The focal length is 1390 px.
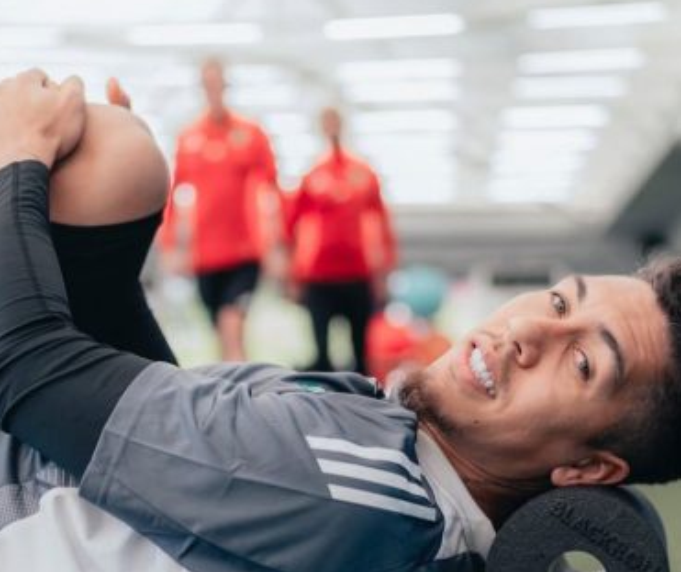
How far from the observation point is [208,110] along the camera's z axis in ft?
20.9

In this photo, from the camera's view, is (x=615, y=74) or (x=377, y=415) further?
(x=615, y=74)

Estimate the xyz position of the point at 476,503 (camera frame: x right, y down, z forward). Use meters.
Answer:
(0.17, 0.28, 1.79)

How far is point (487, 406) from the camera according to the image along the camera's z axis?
1750 mm

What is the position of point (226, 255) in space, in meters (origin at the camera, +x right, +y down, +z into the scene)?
(-0.51, -0.14, 6.23)

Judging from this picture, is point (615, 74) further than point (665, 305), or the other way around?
point (615, 74)

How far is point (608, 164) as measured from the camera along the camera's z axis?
68.7 feet

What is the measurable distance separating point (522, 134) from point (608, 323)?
16.9 metres

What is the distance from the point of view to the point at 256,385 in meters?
1.82

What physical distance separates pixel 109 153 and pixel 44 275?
0.82 feet

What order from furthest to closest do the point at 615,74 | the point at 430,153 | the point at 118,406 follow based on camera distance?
1. the point at 430,153
2. the point at 615,74
3. the point at 118,406

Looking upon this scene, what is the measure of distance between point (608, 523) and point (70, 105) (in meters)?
0.87

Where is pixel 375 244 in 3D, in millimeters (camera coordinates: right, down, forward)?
(176, -209, 7061)

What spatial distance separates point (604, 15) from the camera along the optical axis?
11.9 metres

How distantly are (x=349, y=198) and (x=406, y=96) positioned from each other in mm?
9348

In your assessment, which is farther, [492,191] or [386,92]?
[492,191]

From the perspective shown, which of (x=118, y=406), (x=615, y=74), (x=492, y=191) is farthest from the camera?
(x=492, y=191)

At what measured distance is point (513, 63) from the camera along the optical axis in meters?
14.2

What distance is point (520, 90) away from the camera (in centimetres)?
1559

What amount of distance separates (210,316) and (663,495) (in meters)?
2.37

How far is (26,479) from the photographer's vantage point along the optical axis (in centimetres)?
174

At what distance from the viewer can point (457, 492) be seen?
175cm

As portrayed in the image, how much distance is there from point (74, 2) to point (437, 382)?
10535mm
